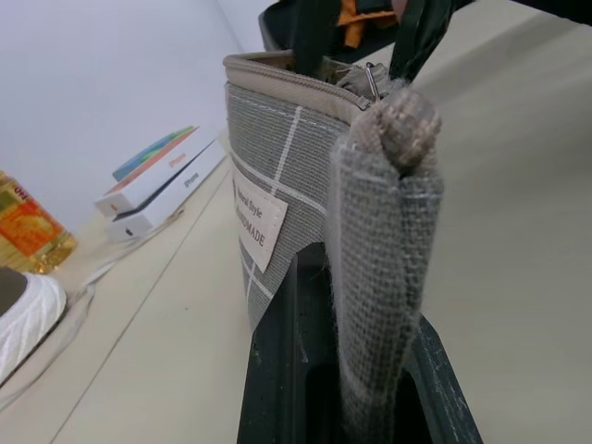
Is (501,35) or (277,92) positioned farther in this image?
(501,35)

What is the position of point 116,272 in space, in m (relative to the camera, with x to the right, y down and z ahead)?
(-0.181, 0.050, 0.371)

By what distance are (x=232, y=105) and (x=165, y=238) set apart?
0.273 m

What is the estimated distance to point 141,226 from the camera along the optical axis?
418 millimetres

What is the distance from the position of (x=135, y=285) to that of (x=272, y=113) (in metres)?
0.260

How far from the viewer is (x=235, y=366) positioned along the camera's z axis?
0.172 metres

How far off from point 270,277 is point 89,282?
318 mm

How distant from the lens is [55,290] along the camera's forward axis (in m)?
0.344

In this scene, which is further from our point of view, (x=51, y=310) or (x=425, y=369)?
(x=51, y=310)

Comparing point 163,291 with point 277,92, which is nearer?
point 277,92

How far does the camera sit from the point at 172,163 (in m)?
0.462

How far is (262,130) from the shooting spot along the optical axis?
4.63 inches

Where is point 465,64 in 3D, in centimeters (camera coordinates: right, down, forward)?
(15.4, -14.3, 32.4)

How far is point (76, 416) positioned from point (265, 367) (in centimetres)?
21.0

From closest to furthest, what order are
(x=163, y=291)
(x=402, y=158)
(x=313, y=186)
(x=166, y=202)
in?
(x=402, y=158), (x=313, y=186), (x=163, y=291), (x=166, y=202)

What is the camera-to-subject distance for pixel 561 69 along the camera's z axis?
23.2cm

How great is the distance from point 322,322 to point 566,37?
0.320 meters

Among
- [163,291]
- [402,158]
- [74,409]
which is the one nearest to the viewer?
[402,158]

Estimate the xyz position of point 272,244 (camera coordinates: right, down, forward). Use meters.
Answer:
(-0.007, 0.007, 0.121)

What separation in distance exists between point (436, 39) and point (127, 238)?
40.6 cm

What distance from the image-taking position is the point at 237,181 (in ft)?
0.468

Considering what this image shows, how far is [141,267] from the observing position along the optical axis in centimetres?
34.5

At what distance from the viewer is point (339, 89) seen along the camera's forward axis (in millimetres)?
88
